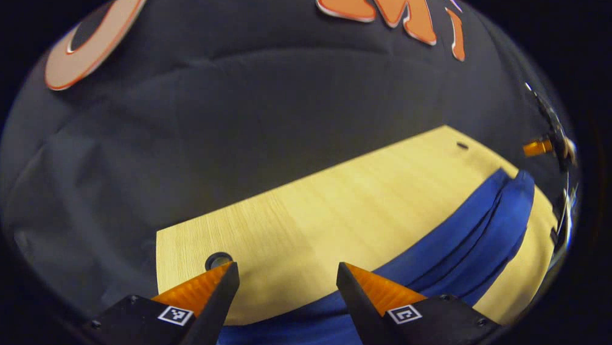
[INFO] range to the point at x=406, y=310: 6.4 centimetres
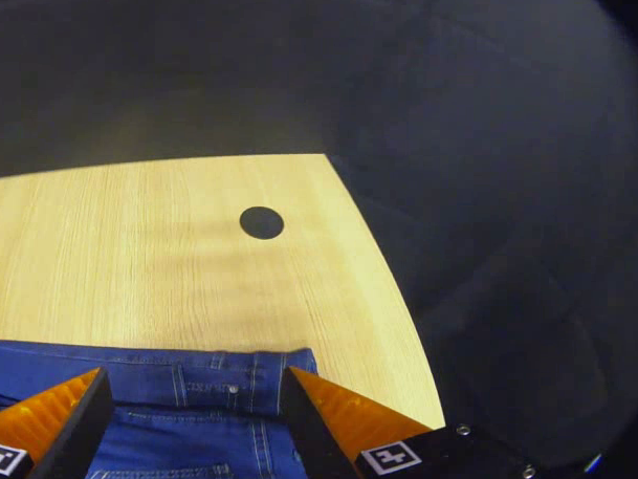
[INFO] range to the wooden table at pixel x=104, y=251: 28.5 centimetres
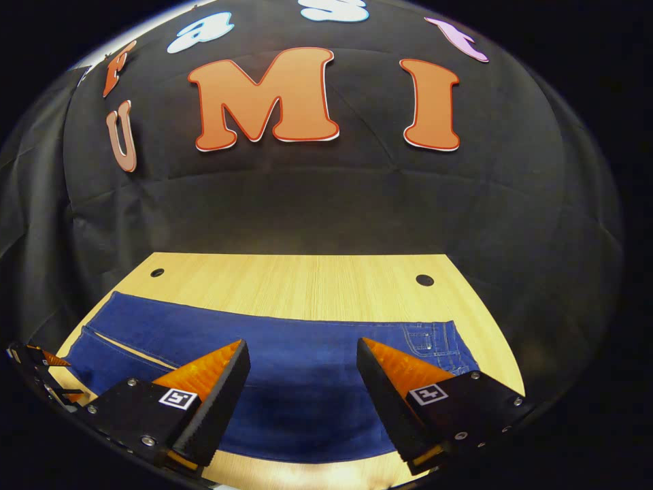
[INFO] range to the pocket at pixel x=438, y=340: 35.4 centimetres
